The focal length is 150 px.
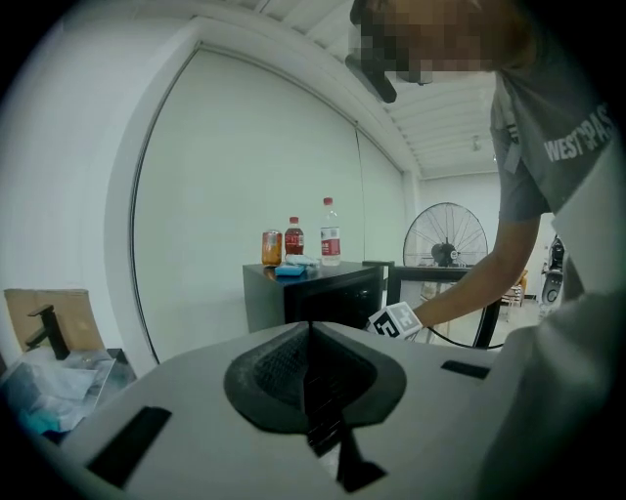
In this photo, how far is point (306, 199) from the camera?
0.994 metres

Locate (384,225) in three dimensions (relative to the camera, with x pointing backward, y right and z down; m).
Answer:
(-1.880, 0.997, -0.340)

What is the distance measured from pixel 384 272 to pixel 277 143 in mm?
976

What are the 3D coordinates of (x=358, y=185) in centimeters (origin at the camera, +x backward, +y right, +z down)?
(-143.1, 48.7, -68.0)

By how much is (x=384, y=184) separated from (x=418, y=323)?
220.9 centimetres

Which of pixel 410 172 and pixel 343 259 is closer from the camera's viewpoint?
pixel 343 259

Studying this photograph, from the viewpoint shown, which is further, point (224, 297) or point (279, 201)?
point (279, 201)

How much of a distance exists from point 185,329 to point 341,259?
117.8 centimetres

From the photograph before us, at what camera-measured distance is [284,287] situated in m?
0.252

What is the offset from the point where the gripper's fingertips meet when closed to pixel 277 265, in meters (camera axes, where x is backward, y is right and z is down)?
(-0.343, -0.116, -0.005)

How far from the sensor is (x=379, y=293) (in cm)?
47.6

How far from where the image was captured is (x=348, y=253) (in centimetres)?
132.2

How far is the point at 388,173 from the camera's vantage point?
2.064 meters

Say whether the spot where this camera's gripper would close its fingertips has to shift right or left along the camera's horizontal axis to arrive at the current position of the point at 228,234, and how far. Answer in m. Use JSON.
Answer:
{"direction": "left", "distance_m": 0.425}

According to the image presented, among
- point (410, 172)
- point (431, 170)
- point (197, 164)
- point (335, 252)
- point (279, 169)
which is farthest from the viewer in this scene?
point (431, 170)

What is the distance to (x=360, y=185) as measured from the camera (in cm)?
146.0

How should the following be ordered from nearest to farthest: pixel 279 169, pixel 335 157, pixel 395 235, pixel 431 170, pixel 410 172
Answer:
1. pixel 279 169
2. pixel 335 157
3. pixel 395 235
4. pixel 410 172
5. pixel 431 170

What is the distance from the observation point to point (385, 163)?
6.598 ft

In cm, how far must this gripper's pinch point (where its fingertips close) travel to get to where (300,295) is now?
16.5

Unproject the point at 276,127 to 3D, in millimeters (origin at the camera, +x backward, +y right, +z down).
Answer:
(-809, -239, -826)

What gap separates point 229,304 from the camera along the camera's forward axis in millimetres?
682

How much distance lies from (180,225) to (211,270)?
26.0 centimetres

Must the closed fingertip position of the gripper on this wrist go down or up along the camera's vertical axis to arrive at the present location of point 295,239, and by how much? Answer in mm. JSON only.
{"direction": "up", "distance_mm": 84}

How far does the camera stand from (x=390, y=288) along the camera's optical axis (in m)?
0.433

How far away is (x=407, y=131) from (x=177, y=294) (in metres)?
3.339

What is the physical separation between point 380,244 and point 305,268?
1680 mm

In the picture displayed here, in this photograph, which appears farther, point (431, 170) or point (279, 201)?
point (431, 170)
